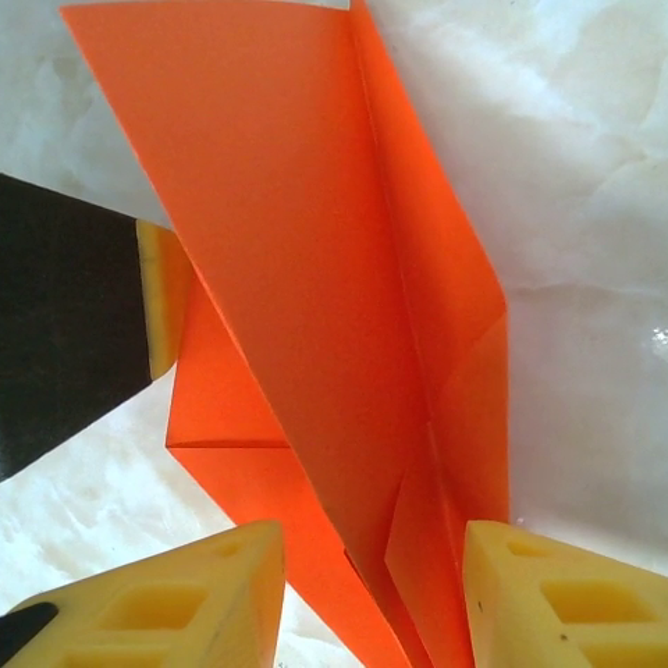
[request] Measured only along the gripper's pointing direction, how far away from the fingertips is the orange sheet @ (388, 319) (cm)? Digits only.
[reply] 4.6
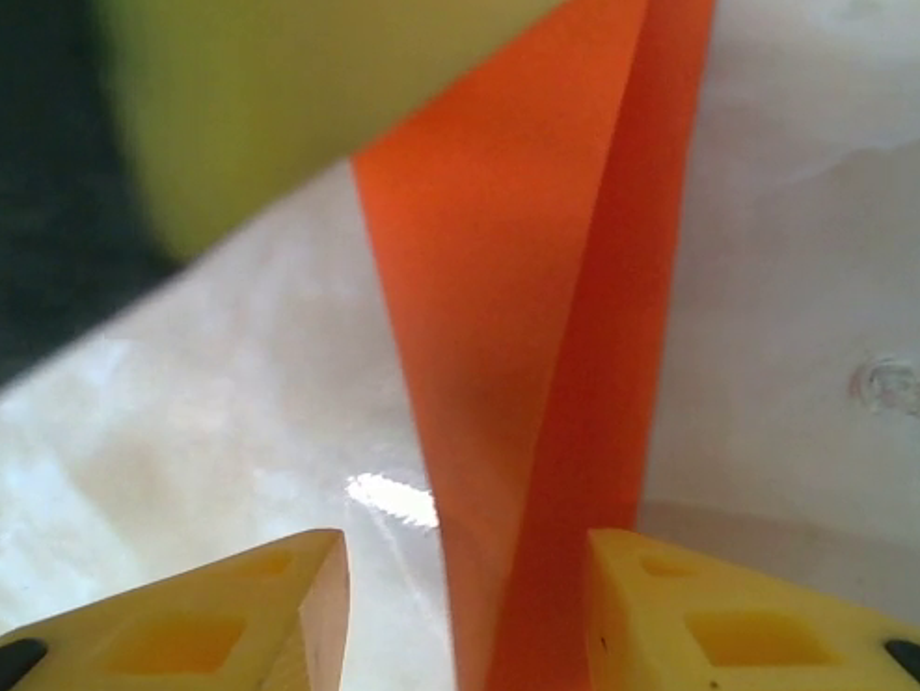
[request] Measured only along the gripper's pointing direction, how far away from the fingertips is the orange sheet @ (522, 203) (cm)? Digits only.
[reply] 2.8
